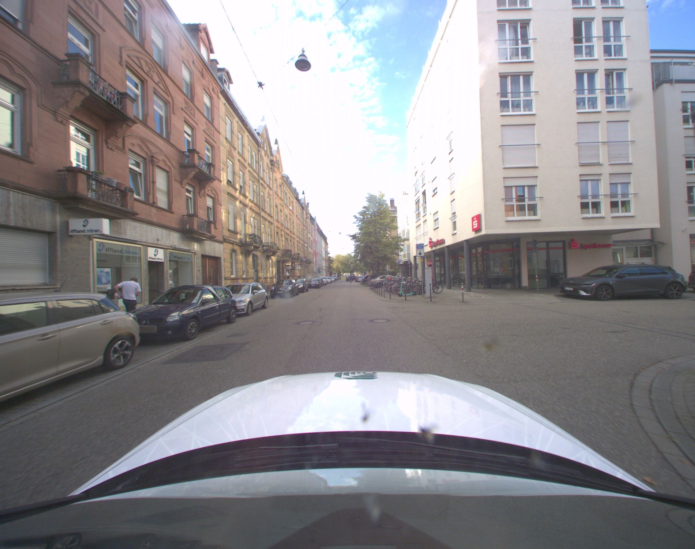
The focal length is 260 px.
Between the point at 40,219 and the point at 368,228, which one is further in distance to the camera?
the point at 368,228

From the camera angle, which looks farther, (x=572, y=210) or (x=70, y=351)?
(x=572, y=210)

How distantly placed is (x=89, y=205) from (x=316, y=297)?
12.8 metres

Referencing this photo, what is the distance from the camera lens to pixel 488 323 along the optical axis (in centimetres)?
722

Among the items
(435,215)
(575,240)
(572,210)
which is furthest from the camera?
(435,215)

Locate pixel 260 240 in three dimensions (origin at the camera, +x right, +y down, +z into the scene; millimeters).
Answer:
(-8387, -2966, 23807)

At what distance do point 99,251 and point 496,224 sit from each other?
17282mm

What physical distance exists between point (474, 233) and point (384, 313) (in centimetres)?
842

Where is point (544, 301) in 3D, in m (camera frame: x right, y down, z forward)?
(8.79, 1.31, 11.90)

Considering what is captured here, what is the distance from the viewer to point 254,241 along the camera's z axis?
22.5 m

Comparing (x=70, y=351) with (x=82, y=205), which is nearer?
(x=70, y=351)

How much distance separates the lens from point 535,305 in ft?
34.7

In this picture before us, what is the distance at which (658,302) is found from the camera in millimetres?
10311

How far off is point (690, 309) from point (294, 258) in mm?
38651

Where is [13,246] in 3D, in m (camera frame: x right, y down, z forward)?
(-9.39, -0.73, 7.20)

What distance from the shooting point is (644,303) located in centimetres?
1022

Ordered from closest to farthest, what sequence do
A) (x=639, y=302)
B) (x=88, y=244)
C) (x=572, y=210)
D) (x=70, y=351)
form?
(x=70, y=351) → (x=88, y=244) → (x=639, y=302) → (x=572, y=210)

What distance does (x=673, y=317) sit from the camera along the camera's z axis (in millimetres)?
7045

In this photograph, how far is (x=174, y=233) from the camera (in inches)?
533

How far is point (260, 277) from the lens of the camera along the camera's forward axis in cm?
2642

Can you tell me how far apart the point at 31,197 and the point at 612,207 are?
79.0ft

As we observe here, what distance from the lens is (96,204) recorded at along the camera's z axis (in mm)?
8671

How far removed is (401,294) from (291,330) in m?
10.7
